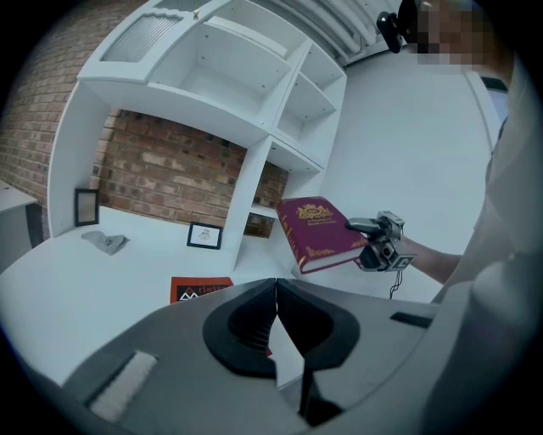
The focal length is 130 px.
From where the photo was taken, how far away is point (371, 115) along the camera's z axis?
0.635 meters

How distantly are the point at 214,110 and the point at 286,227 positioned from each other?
38.9 cm

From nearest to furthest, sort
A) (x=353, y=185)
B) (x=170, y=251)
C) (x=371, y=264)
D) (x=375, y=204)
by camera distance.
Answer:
(x=371, y=264) < (x=170, y=251) < (x=375, y=204) < (x=353, y=185)

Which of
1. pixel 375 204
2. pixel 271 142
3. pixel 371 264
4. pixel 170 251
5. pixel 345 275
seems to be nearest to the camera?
pixel 371 264

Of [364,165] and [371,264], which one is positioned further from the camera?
[364,165]

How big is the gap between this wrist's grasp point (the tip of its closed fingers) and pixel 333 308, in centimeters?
6.1

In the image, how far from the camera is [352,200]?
723 millimetres

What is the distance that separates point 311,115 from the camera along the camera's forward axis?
1.933 ft

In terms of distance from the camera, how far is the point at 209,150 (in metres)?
0.548

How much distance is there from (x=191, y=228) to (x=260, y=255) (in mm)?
370

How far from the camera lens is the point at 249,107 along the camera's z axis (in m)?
0.510

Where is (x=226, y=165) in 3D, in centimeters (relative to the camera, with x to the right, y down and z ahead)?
(-24.9, -26.4, 60.8)

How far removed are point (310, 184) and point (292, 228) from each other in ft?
1.196

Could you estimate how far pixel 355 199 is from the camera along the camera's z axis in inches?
27.96

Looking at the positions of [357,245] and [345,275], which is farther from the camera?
[345,275]

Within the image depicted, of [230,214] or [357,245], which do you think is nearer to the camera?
[357,245]

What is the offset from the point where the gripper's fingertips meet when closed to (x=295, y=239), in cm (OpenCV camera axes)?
(3.4, -0.9, 14.1)

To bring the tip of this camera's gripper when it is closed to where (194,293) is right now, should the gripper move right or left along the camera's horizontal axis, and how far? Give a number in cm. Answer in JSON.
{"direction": "left", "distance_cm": 20.3}

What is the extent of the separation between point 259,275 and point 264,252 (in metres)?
0.226

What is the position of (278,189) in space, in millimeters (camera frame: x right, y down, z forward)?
(25, -171, 801)

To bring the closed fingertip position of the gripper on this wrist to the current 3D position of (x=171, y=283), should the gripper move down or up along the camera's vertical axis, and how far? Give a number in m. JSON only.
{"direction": "down", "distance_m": 0.114}

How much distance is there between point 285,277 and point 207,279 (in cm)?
33.8

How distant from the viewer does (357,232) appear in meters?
0.263

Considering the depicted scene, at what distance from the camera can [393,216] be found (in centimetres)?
27.6

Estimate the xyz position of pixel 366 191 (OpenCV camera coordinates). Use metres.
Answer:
(0.541, -0.150, 0.660)

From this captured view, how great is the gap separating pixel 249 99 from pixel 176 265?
0.786 meters

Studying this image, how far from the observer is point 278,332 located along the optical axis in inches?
10.38
